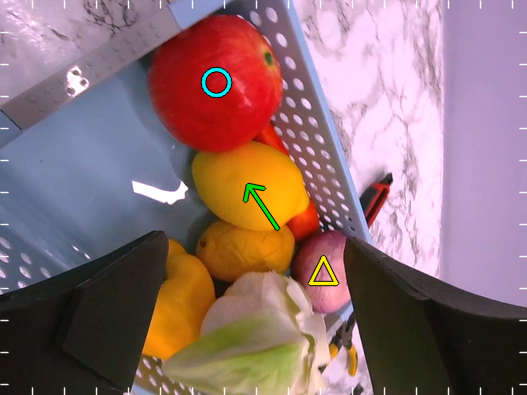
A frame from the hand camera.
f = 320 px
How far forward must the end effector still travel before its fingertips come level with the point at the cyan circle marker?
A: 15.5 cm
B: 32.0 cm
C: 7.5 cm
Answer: C
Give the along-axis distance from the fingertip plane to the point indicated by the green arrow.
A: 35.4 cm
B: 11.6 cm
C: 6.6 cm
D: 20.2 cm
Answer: C
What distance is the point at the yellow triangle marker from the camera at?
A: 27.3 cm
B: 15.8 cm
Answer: A
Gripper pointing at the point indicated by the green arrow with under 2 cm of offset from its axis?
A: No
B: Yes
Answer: A
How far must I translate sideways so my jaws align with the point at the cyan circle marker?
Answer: 2.0 cm to the left
